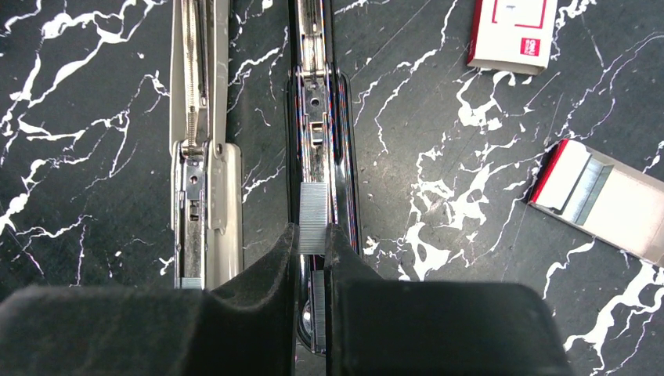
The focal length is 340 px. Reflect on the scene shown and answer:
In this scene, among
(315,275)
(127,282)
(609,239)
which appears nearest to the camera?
(315,275)

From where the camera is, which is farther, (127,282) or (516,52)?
(127,282)

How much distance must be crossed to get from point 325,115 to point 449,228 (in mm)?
93

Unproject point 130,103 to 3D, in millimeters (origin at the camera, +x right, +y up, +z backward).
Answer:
(-121, 53, -202)

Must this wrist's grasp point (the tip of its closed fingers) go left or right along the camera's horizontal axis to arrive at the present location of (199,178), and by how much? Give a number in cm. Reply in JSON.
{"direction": "left", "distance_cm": 5.9}

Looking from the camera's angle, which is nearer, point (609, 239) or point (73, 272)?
point (609, 239)

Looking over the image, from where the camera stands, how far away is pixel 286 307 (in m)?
0.089

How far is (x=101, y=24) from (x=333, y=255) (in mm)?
211

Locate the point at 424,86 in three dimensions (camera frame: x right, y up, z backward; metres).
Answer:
(0.052, 0.059, -0.191)

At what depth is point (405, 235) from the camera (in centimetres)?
19.0

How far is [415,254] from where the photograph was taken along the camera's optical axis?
190 mm

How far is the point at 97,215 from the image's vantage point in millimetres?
202

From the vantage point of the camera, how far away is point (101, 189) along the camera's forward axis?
20.2cm

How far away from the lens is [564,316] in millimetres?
184

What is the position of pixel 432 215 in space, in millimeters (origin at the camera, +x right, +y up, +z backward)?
(56, -13, -190)

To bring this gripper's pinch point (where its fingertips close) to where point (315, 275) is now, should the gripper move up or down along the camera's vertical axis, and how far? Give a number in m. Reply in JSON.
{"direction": "down", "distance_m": 0.021}

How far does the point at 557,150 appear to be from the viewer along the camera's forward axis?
18.2 cm

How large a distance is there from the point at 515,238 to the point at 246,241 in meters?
0.152

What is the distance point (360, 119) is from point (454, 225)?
80mm

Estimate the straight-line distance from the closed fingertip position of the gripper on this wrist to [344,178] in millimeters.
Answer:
37

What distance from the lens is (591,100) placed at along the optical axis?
186mm

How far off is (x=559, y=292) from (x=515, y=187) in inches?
2.45

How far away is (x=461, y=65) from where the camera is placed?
7.49 inches

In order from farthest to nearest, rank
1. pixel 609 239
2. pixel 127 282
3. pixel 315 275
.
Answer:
pixel 127 282 > pixel 609 239 > pixel 315 275

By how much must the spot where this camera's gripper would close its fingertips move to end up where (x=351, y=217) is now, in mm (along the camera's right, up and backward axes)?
(18, 4, -29)

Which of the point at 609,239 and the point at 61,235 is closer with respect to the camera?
the point at 609,239
